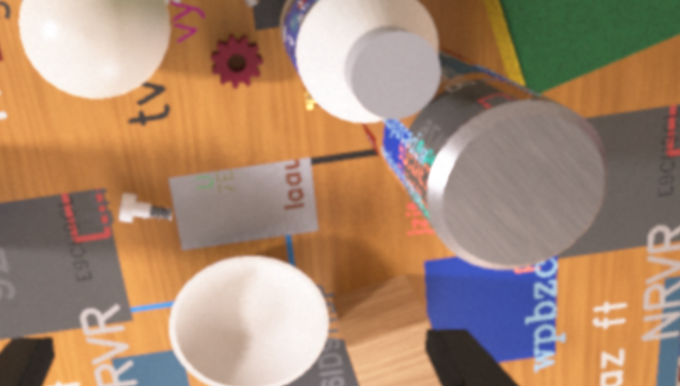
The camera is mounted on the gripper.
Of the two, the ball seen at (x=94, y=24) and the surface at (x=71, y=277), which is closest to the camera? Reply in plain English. The nearer one is the ball seen at (x=94, y=24).
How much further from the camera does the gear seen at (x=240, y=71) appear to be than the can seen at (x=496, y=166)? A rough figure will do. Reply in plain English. 8 centimeters behind.
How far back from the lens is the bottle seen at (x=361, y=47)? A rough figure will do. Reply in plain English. It's roughly 19 centimeters from the lens.
